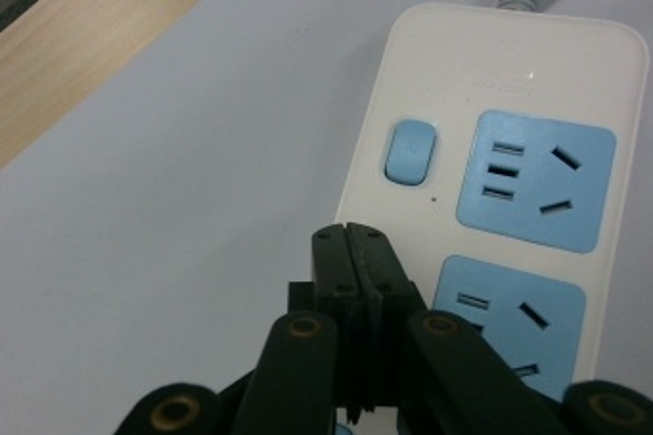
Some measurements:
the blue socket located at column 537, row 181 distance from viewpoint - 4 inches
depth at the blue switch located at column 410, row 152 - 5 inches
